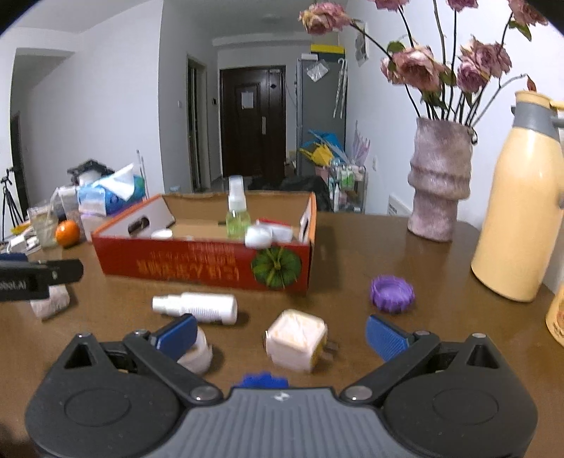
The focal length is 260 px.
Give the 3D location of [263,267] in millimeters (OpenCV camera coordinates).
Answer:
(-23, 15, 302)

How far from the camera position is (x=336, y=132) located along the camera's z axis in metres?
2.701

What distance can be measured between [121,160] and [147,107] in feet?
2.181

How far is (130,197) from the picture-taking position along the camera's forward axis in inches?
18.63

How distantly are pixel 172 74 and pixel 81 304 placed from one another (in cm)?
311.9

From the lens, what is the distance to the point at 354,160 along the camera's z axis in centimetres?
226.1

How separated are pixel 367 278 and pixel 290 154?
14.526 feet

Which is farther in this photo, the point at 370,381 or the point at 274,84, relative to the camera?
the point at 274,84

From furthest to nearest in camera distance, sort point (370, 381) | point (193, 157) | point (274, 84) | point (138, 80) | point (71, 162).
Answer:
point (274, 84) → point (193, 157) → point (71, 162) → point (138, 80) → point (370, 381)

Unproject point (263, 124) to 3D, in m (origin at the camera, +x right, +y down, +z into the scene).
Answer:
(-0.342, -2.275, 4.216)

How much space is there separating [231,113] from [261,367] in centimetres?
477.1

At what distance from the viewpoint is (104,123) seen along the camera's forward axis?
7.150 ft

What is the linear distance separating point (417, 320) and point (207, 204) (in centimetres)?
43.3

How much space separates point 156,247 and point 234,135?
15.010ft

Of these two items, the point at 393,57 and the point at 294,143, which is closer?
the point at 393,57

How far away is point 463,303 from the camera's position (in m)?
0.287

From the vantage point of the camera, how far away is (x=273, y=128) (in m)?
4.242

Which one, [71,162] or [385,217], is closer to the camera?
[385,217]

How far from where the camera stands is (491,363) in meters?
0.061

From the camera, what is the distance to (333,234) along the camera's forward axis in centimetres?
48.4

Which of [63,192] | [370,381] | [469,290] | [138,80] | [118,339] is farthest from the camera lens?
[138,80]

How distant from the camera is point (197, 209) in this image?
518mm

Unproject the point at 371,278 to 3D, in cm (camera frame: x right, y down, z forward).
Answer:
(12.2, 3.3, 34.9)
